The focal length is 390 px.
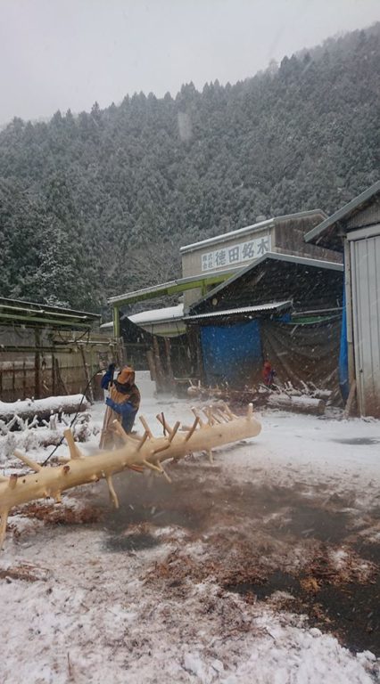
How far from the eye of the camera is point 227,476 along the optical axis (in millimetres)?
5551

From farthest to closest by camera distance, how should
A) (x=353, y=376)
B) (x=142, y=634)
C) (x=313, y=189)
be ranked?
(x=313, y=189) > (x=353, y=376) > (x=142, y=634)

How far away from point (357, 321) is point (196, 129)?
76.3 metres

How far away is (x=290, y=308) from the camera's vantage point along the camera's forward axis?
13.2 meters

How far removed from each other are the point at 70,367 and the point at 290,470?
27.0 feet

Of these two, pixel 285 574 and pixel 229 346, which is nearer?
pixel 285 574

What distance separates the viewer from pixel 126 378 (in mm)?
6266

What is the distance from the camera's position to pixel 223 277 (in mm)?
19922

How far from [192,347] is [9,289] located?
23713mm

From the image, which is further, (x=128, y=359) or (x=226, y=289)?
(x=128, y=359)

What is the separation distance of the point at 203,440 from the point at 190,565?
3.05 metres

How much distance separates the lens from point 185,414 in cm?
1157

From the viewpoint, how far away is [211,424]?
6.40 metres

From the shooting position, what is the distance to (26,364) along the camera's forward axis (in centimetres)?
1020

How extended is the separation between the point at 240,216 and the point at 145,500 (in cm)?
5228

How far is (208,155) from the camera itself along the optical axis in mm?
68438

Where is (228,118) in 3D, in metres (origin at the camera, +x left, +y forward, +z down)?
(-7.45, 75.25, -42.89)

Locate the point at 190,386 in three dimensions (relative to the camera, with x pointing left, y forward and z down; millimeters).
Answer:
(-18, 15789, 1814)

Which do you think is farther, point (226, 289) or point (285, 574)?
point (226, 289)

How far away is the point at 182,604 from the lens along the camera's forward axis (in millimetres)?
2584

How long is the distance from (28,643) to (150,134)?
277 feet

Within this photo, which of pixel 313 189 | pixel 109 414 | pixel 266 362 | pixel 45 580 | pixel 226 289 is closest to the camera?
pixel 45 580

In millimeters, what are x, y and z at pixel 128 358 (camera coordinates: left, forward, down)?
(3539, 22375, 942)
